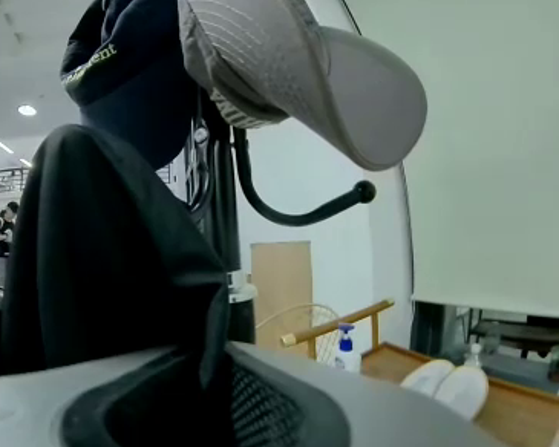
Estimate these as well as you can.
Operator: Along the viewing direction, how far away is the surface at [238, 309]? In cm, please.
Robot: I'd say 16.8 cm.
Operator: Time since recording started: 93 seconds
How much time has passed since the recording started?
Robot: 93 seconds have passed since the recording started.
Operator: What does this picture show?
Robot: Two caps hang on a dark coat rack near some black fabric, with a wooden tray, a pump bottle and white slippers in the background of a bright room.
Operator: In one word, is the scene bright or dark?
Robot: Bright
